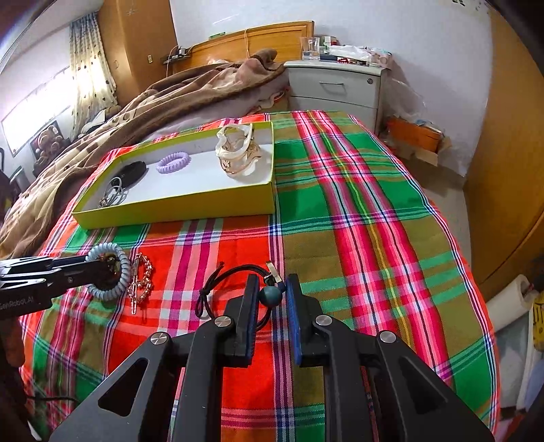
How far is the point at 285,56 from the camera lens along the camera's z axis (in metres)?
0.94

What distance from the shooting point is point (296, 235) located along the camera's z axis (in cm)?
16.8

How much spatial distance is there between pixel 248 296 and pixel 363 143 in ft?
0.84

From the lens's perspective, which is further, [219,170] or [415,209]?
[219,170]

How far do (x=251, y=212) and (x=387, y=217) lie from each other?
0.12m

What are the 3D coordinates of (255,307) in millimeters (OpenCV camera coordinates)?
(-7, 37, 93)

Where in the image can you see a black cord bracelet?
[221, 282]

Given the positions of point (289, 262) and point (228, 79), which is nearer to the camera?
point (289, 262)

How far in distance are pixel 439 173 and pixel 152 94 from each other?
1920 millimetres

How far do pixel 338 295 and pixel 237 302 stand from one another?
0.07 m

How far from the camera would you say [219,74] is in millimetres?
870

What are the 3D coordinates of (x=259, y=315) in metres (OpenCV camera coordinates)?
(-0.007, 0.057, 0.130)

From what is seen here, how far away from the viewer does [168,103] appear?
547mm

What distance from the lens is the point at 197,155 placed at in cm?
28.3

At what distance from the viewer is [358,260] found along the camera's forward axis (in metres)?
0.15

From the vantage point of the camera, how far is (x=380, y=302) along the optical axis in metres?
0.12

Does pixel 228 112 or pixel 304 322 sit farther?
pixel 228 112

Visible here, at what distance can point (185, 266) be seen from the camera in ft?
0.52
